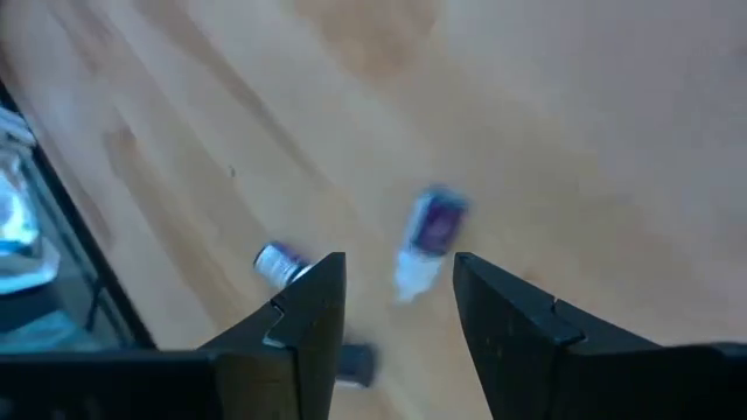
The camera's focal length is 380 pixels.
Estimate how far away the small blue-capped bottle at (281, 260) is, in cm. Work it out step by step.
Actual size: about 1.9 cm
Opposite edges: (266, 279), (292, 249)
Size in the image = sqrt((292 - 266)^2 + (279 - 249)^2) = 40 px
Depth = focal length * actual size / size in the image = 380 * 1.9 / 40 = 18.1 cm
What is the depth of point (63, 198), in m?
0.310
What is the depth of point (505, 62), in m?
0.140
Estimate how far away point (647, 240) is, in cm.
12.6
